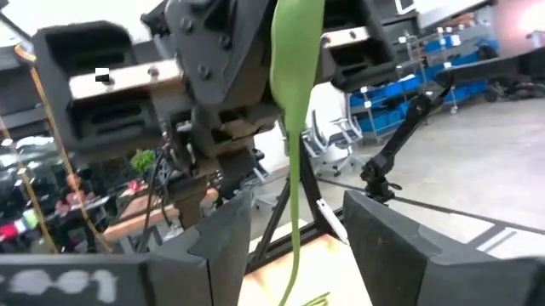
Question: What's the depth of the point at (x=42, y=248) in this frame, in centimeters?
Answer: The camera is 344.0 centimeters from the point at (x=42, y=248).

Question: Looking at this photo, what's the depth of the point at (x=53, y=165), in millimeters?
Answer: It's 3809 millimeters away.

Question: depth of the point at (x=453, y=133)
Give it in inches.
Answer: About 177.1 inches from the camera.

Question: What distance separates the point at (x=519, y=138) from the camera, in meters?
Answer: Looks like 3.392 meters.

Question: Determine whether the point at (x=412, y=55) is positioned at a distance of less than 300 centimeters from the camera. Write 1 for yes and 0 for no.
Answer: 0

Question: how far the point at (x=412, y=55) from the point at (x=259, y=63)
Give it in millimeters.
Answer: I'd say 6306 millimeters.

